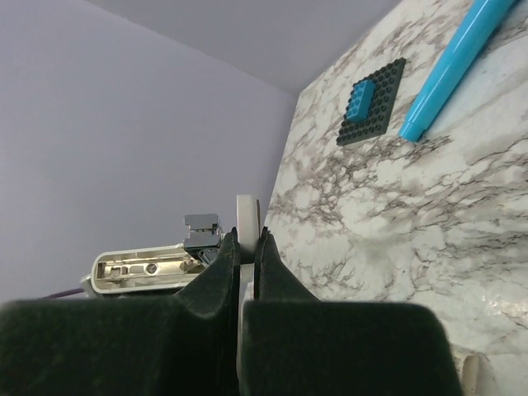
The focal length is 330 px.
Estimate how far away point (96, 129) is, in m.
0.78
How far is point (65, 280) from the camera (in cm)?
71.5
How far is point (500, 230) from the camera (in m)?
0.28
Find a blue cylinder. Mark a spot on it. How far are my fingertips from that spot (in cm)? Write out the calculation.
Where the fingertips would meet: pixel (252, 242), depth ≈ 14.9 cm
Blue cylinder: pixel (484, 16), depth ≈ 34.4 cm
Ahead = object depth - fingertip depth = 34.4 - 14.9 = 19.5 cm
Right of the fingertips ≈ 24.1 cm
Down from the fingertips ≈ -21.7 cm
Distance = sqrt(ahead^2 + right^2 + down^2) = sqrt(19.5^2 + 24.1^2 + (-21.7)^2) = 37.8 cm
